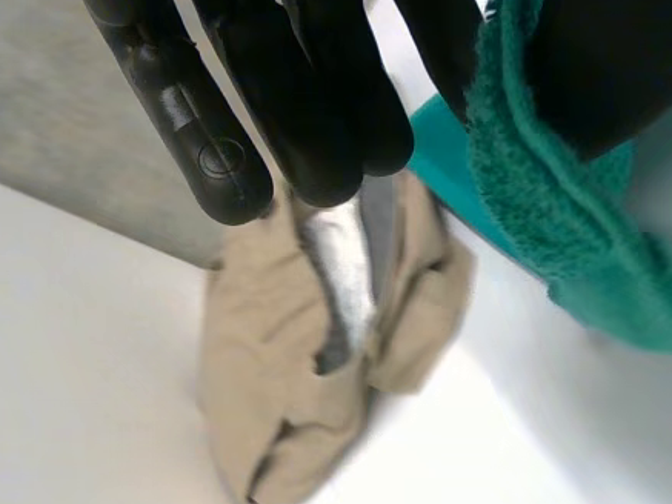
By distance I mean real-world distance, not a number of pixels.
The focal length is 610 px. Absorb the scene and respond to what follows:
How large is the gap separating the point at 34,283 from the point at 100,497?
25.0 centimetres

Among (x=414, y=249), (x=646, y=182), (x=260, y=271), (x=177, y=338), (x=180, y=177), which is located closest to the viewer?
(x=646, y=182)

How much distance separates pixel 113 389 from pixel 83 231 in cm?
28.4

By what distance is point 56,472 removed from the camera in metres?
0.40

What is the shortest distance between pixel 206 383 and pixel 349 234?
156 mm

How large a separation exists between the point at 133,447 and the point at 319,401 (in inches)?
6.85

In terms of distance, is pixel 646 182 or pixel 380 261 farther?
pixel 380 261

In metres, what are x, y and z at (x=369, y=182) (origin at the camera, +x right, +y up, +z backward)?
(0.024, 0.049, -0.422)

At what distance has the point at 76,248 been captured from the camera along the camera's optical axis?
678mm

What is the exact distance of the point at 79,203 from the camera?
751 mm

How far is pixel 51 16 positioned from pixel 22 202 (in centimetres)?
20.6

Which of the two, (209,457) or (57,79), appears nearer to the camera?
(209,457)

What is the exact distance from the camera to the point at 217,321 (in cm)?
45.3

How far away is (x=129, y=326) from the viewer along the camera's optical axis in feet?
1.95

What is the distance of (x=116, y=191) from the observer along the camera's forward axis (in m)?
0.76

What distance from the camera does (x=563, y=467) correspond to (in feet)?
0.85

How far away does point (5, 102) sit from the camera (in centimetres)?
68.5

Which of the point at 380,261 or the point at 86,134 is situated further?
the point at 86,134

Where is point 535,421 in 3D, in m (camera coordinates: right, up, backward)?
(0.093, -0.079, -0.278)

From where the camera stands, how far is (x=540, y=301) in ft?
0.99

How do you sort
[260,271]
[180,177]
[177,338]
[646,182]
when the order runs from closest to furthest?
[646,182] → [260,271] → [177,338] → [180,177]

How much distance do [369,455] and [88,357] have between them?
0.27 m

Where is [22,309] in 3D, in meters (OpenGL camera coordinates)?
(-0.259, -0.047, -0.530)
